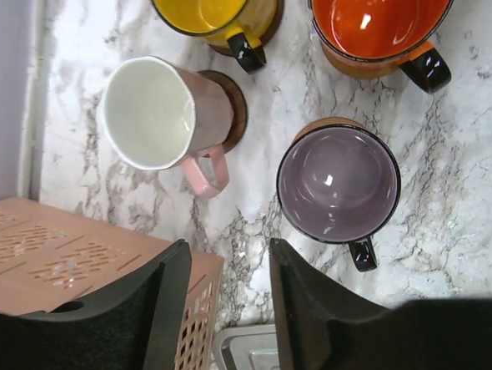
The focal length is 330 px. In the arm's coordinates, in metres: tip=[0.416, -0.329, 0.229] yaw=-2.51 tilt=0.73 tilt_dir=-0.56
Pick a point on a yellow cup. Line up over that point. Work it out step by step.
Yellow cup: at (229, 24)
Where the gripper would land: (280, 201)
Offset right in the image ≈ -0.039 m
Offset up in the image ≈ 0.129 m
Image right, in the arm's axes = (cos(yaw), sin(yaw)) = (cos(-2.51), sin(-2.51)) = (-0.807, -0.590)
Image up, in the arm's axes = (-sin(yaw), cos(yaw)) = (0.590, -0.807)
Move = offset right * image right + offset up * image up = -0.039 * (-0.807, -0.590) + 0.129 * (0.590, -0.807) = (0.108, -0.081) m
Goal = tip + move = (0.416, -0.329) + (0.108, -0.081) = (0.524, -0.410) m
Distance to move = sqrt(0.108^2 + (-0.081)^2) = 0.135 m
Already lined up (within 0.02 m)? 0.135 >= 0.02, so no
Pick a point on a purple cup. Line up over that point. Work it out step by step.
Purple cup: at (338, 179)
Where the gripper would land: (280, 201)
Offset right in the image ≈ 0.040 m
Offset up in the image ≈ 0.008 m
Image right, in the arm's axes = (cos(yaw), sin(yaw)) = (cos(-2.51), sin(-2.51)) = (-0.807, -0.590)
Image up, in the arm's axes = (-sin(yaw), cos(yaw)) = (0.590, -0.807)
Move = offset right * image right + offset up * image up = 0.040 * (-0.807, -0.590) + 0.008 * (0.590, -0.807) = (-0.028, -0.030) m
Goal = tip + move = (0.416, -0.329) + (-0.028, -0.030) = (0.388, -0.359) m
Distance to move = sqrt((-0.028)^2 + (-0.030)^2) = 0.041 m
Already lined up (within 0.02 m)? 0.041 >= 0.02, so no
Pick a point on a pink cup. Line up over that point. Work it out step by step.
Pink cup: at (167, 116)
Where the gripper would land: (280, 201)
Offset right in the image ≈ -0.106 m
Offset up in the image ≈ 0.067 m
Image right, in the arm's axes = (cos(yaw), sin(yaw)) = (cos(-2.51), sin(-2.51)) = (-0.807, -0.590)
Image up, in the arm's axes = (-sin(yaw), cos(yaw)) = (0.590, -0.807)
Move = offset right * image right + offset up * image up = -0.106 * (-0.807, -0.590) + 0.067 * (0.590, -0.807) = (0.125, 0.008) m
Goal = tip + move = (0.416, -0.329) + (0.125, 0.008) = (0.541, -0.321) m
Distance to move = sqrt(0.125^2 + 0.008^2) = 0.125 m
Already lined up (within 0.02 m)? 0.125 >= 0.02, so no
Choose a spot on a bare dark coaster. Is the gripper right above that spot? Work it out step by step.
Bare dark coaster: at (233, 91)
Where the gripper would land: (280, 201)
Offset right in the image ≈ -0.068 m
Offset up in the image ≈ 0.094 m
Image right, in the arm's axes = (cos(yaw), sin(yaw)) = (cos(-2.51), sin(-2.51)) = (-0.807, -0.590)
Image up, in the arm's axes = (-sin(yaw), cos(yaw)) = (0.590, -0.807)
Move = offset right * image right + offset up * image up = -0.068 * (-0.807, -0.590) + 0.094 * (0.590, -0.807) = (0.110, -0.036) m
Goal = tip + move = (0.416, -0.329) + (0.110, -0.036) = (0.526, -0.365) m
Distance to move = sqrt(0.110^2 + (-0.036)^2) = 0.116 m
Lined up (within 0.02 m)? 0.116 >= 0.02, so no
